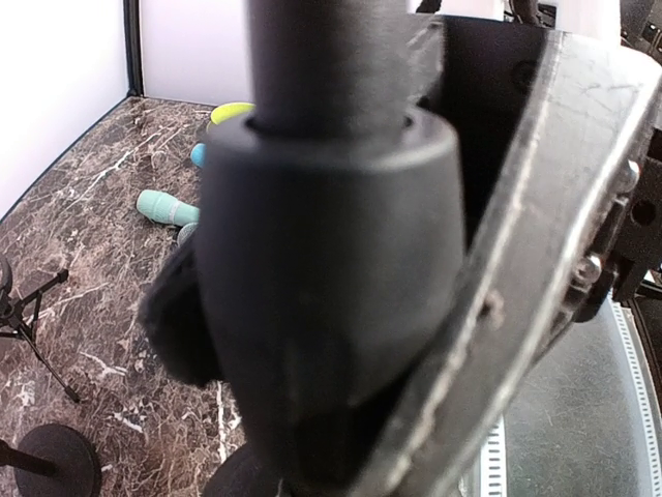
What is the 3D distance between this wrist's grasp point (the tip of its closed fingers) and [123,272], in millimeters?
442

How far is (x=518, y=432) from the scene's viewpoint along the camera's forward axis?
0.373 metres

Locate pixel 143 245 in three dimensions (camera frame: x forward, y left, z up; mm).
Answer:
(471, 260, 6)

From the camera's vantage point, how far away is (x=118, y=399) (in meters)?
0.328

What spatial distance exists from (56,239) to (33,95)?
299mm

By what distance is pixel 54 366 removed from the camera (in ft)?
1.083

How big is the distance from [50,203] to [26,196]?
0.237 ft

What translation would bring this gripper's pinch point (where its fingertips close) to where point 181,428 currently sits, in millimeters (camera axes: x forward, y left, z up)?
(234, 152, -135)

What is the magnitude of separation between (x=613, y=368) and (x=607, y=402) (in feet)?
0.259

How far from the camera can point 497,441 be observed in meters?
0.363

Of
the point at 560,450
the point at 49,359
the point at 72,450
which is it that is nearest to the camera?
the point at 72,450

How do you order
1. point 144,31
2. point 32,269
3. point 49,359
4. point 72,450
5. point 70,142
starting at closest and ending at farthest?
point 72,450, point 49,359, point 32,269, point 70,142, point 144,31

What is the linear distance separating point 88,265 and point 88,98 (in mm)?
461

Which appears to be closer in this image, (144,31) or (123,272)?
(123,272)

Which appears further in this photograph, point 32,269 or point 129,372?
point 32,269

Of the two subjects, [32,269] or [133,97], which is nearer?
[32,269]

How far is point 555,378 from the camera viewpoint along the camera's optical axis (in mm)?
432

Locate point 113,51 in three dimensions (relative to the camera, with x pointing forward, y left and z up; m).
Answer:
(0.661, 0.504, 0.478)

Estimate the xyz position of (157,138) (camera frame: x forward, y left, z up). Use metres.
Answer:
(0.650, 0.336, 0.228)

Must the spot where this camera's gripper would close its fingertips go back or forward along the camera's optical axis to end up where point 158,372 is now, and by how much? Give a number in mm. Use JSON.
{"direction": "forward", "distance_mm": 269}

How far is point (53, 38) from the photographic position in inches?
18.00

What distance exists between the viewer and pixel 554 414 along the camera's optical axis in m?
0.392

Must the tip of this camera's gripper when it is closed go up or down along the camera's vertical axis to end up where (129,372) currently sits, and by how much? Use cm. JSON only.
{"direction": "down", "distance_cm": 8.7}

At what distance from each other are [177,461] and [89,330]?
0.645ft

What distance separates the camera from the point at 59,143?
582 millimetres

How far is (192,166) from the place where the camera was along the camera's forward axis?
0.607m

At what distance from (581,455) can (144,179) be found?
825 mm
